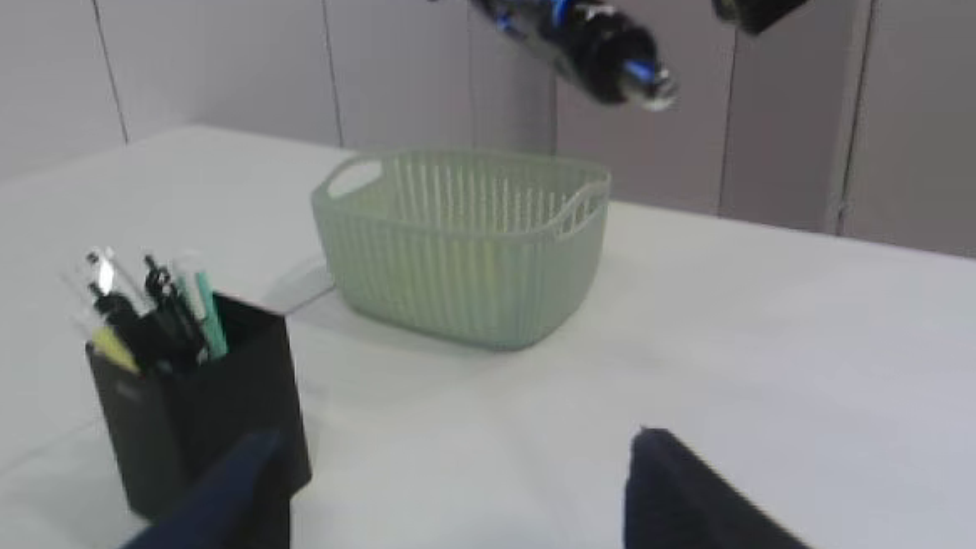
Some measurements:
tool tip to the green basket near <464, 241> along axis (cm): 40.4
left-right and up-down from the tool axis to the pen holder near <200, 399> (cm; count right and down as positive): (-11.7, 11.9)
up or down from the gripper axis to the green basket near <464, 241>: down
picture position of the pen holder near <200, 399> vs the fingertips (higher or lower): higher
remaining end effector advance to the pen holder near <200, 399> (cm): 24.0
